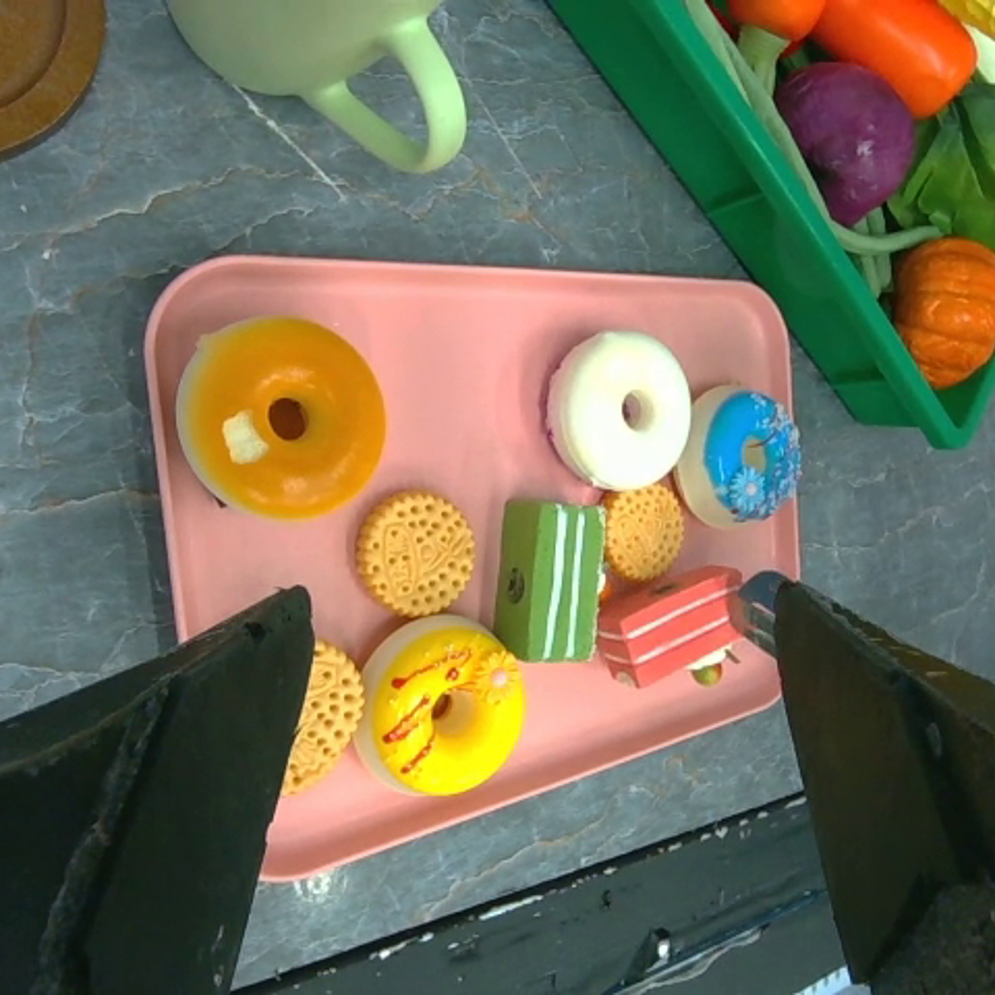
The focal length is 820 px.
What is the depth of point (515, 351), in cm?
34.4
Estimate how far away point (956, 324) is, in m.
0.407
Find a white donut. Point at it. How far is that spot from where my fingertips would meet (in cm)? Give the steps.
Where the fingertips would meet: pixel (540, 607), depth ≈ 14.9 cm
White donut: pixel (618, 394), depth ≈ 33.8 cm
Forward = object depth - fingertip depth = 33.8 - 14.9 = 18.9 cm
Right of the fingertips ≈ 3.0 cm
Down from the fingertips ≈ -6.3 cm
Distance = √(forward² + right² + down²) = √(18.9² + 3.0² + (-6.3)²) = 20.1 cm
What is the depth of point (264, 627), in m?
0.125
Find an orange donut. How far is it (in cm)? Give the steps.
Pixel: (278, 403)
Edge pixels: (177, 418), (384, 418)
Span in pixels = 384 - 177 = 207 px
Real span ≈ 6.6 cm
Distance = focal length · real span / span in pixels = 820 · 6.6 / 207 = 26.1 cm
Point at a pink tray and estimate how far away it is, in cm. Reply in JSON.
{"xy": [463, 343], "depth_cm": 33.0}
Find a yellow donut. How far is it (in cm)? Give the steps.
Pixel: (440, 726)
Edge pixels: (430, 795), (453, 616)
Span in pixels = √((453 - 430)² + (795 - 616)²) = 180 px
Real span ≈ 6.6 cm
Distance = focal length · real span / span in pixels = 820 · 6.6 / 180 = 30.1 cm
